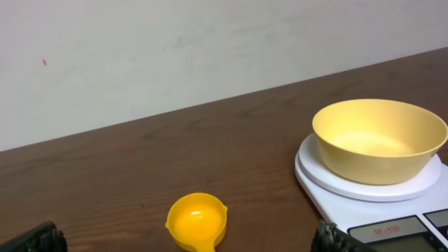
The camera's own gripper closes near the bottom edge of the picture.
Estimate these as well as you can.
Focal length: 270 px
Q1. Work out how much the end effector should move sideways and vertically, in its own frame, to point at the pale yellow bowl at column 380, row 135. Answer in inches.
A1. right 9 inches and down 2 inches

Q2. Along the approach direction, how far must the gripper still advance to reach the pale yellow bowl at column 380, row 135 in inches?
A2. around 9 inches

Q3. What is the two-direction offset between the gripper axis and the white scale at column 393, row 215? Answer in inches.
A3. right 8 inches and down 4 inches

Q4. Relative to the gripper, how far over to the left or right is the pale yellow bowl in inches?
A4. right 9 inches

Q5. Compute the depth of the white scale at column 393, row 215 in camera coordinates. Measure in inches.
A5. around 10 inches

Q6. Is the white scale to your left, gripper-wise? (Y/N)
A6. N

